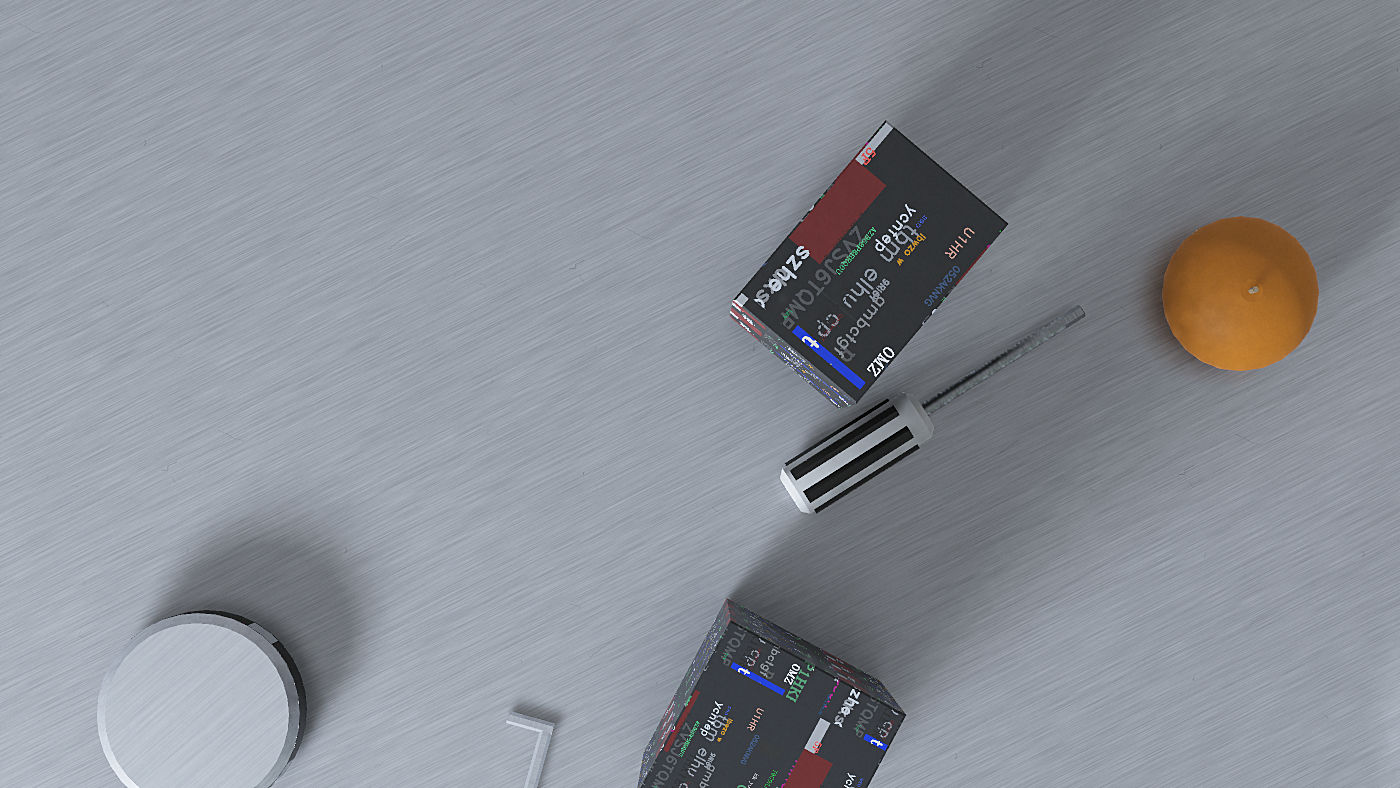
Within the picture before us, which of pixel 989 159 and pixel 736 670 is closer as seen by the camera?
pixel 736 670

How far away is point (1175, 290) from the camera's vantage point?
143.6cm

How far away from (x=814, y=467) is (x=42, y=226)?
1.138 ft

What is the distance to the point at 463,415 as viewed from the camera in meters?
1.479

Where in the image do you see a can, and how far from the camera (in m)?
(202, 705), 1.442 m

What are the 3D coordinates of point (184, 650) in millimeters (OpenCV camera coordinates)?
(-215, 107, 1443)

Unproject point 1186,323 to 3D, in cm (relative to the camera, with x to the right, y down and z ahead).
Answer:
(20.2, -2.9, 143.4)

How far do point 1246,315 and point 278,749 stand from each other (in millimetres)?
441

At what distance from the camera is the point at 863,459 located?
1454mm

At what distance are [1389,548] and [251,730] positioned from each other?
490mm

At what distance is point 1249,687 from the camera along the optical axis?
147.7 cm

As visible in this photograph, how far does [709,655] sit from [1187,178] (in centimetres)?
32.8

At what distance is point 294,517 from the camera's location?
147.8 cm

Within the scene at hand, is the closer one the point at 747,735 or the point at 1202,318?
the point at 747,735

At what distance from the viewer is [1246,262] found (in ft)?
4.664

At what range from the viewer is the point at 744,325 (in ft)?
4.737

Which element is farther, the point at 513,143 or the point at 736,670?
the point at 513,143

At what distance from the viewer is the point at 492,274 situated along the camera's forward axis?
58.27 inches
